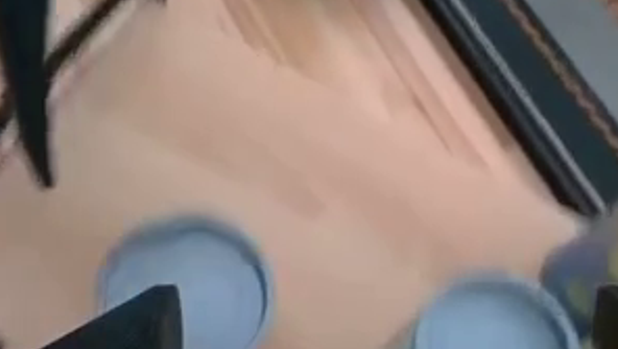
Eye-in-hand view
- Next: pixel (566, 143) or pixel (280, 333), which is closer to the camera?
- Pretty sure it's pixel (280, 333).
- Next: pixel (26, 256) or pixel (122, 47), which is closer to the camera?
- Pretty sure it's pixel (26, 256).
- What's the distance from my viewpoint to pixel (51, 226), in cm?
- Somewhere near 31.1 cm.
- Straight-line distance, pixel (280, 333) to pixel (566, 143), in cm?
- They're about 38.0 cm apart.
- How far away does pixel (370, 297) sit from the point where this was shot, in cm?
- I'd say 32.5 cm.
